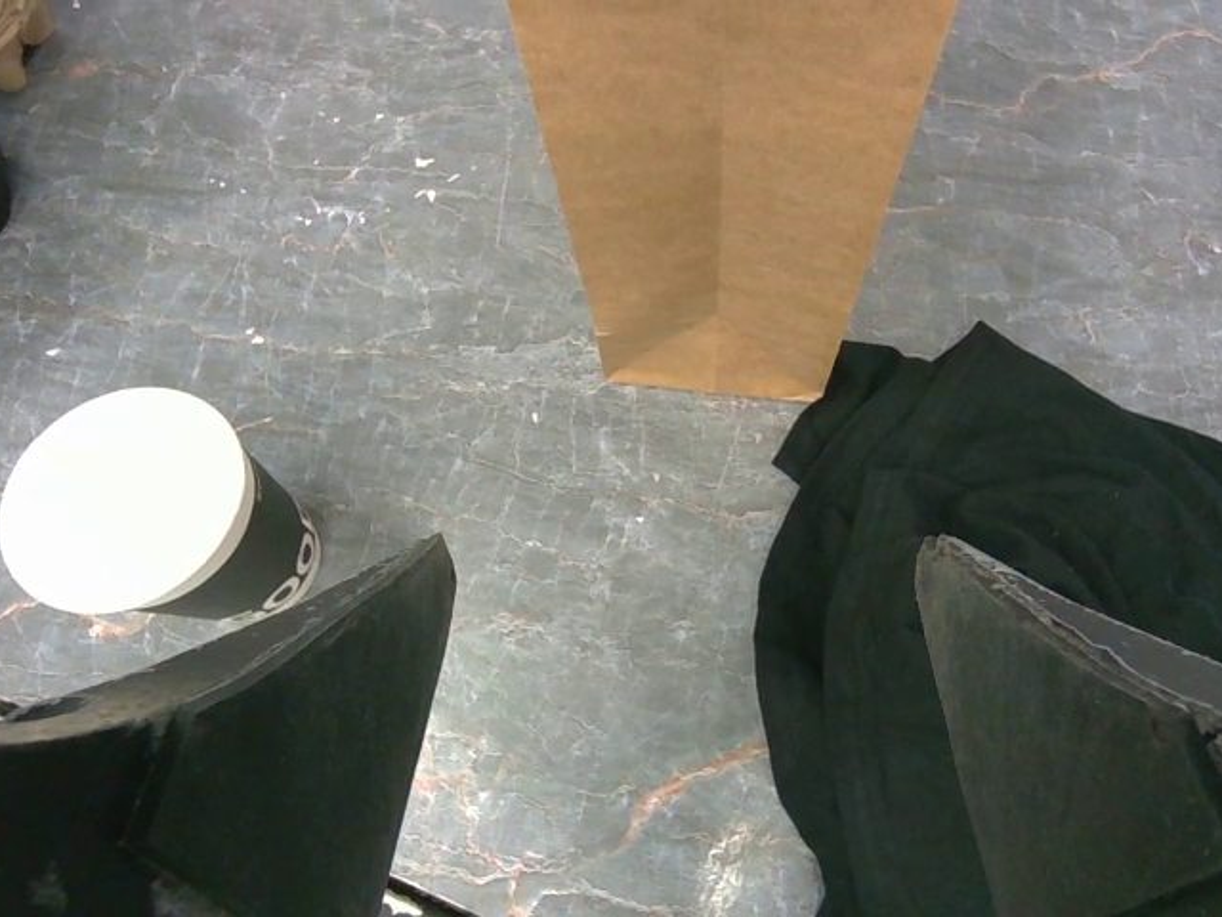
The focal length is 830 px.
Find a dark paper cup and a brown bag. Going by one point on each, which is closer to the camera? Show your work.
Dark paper cup: pixel (151, 524), depth ~ 30.5 cm
Brown bag: pixel (726, 106), depth ~ 25.7 cm
Compare the depths: 25.7 < 30.5
Closer: brown bag
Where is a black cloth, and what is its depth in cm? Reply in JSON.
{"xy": [1186, 533], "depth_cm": 34.7}
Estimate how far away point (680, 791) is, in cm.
37.9
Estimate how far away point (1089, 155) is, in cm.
50.9
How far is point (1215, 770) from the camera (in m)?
0.065
